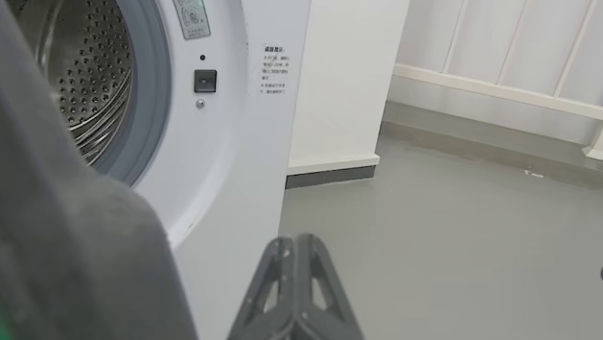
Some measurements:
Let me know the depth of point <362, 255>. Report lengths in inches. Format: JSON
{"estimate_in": 42}
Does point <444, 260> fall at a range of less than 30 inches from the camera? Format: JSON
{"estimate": false}
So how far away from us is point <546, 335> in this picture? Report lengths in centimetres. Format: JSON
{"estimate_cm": 90}
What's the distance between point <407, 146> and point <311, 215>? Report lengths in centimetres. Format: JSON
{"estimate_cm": 66}
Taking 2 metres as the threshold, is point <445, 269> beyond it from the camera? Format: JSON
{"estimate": false}
